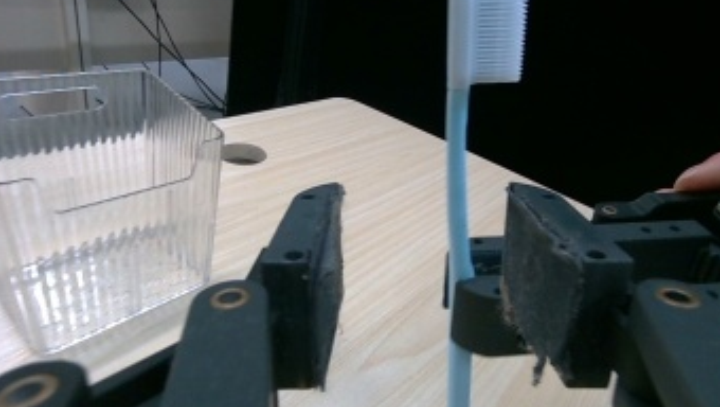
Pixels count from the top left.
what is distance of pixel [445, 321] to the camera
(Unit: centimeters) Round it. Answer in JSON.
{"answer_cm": 31}
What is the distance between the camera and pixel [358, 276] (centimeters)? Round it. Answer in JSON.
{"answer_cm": 34}
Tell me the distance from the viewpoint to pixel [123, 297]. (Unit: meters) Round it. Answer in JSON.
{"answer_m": 0.26}
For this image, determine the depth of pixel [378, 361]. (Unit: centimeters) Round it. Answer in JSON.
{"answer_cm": 28}
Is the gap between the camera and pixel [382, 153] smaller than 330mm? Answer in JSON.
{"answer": false}
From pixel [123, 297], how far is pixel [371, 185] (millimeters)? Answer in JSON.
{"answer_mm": 253}
